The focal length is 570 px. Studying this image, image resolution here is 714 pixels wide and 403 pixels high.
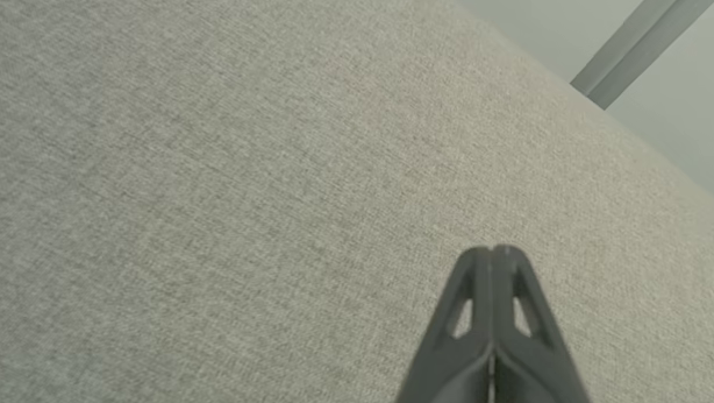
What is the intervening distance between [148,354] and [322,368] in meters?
0.045

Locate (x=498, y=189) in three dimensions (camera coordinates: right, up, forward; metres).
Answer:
(0.065, 0.006, 0.256)

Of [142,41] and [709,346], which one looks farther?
[709,346]

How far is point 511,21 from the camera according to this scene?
0.701 metres

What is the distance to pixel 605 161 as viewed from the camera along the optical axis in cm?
33.6

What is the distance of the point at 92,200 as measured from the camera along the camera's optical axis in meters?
0.171

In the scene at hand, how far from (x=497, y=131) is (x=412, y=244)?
109mm

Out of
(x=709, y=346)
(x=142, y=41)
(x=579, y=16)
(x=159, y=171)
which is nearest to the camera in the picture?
(x=159, y=171)

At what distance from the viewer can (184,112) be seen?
20.3 cm

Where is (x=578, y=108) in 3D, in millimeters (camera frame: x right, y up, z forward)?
(154, 65, 379)

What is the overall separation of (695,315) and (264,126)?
0.757 ft

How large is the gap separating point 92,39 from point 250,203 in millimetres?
76

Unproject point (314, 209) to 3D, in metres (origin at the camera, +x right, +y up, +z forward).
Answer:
(-0.013, -0.003, 0.201)

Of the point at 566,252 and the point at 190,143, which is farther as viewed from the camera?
the point at 566,252

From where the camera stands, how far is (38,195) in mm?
166

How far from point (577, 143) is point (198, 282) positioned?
24.6 centimetres

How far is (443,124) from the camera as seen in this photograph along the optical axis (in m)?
0.270

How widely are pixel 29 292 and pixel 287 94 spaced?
0.115 m

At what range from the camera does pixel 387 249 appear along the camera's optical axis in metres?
0.203

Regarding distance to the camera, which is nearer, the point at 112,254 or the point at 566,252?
the point at 112,254

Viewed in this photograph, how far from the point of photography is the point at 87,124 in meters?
0.185

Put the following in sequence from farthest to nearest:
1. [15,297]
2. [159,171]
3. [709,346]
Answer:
[709,346]
[159,171]
[15,297]

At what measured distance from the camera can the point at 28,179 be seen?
167 millimetres
